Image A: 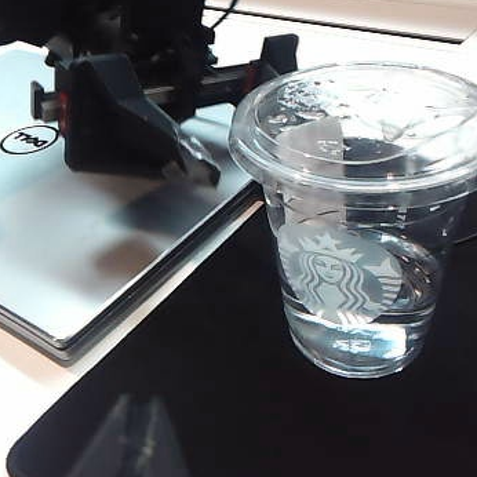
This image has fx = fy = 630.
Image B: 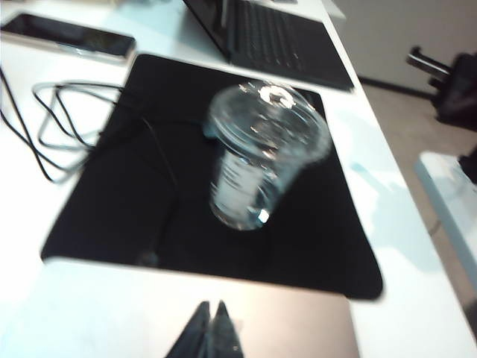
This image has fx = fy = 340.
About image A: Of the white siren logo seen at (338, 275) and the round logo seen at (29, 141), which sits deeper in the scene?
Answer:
the round logo
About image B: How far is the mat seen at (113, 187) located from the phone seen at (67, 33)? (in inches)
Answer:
It comes to 11 inches.
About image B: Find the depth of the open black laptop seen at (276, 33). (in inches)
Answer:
I'd say 26 inches.
